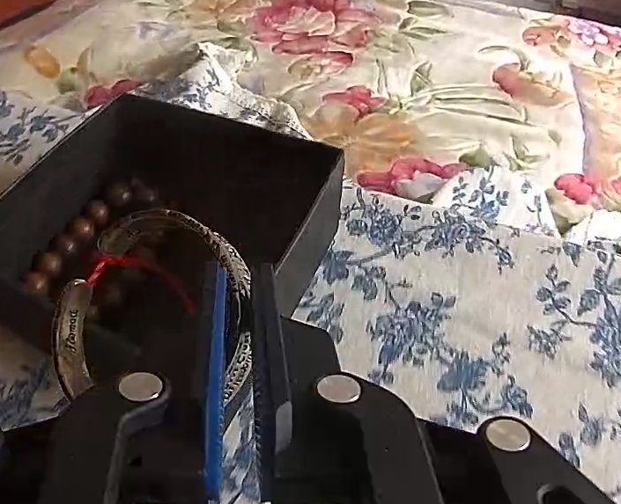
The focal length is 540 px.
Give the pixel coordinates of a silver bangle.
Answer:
(78,329)

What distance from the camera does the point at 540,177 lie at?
75.5 centimetres

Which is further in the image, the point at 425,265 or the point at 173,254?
the point at 425,265

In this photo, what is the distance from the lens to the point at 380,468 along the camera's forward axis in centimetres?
7.0

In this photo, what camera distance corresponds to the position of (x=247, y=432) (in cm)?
21.2

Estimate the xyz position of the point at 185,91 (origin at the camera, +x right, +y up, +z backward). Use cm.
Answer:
(-18.4, 23.6, -76.4)

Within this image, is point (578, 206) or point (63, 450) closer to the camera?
point (63, 450)

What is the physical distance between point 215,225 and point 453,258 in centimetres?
12.4

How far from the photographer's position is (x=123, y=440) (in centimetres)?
7.2

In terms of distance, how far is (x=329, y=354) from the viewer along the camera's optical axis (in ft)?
0.324

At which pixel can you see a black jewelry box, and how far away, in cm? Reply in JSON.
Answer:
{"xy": [241, 169], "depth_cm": 26.1}

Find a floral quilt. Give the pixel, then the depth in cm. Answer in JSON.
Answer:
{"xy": [373, 46], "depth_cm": 100.7}

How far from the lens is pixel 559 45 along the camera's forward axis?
41.09 inches

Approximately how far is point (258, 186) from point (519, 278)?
14.2 centimetres

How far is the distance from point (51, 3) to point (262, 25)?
505 millimetres

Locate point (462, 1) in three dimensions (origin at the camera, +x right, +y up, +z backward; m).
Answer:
(0.379, 0.578, -1.163)

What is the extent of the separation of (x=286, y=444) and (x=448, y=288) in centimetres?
19.8

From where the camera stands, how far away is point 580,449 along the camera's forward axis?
0.205 metres

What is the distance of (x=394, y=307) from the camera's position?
25.6cm

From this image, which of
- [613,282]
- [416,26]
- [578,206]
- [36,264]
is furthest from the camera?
[416,26]
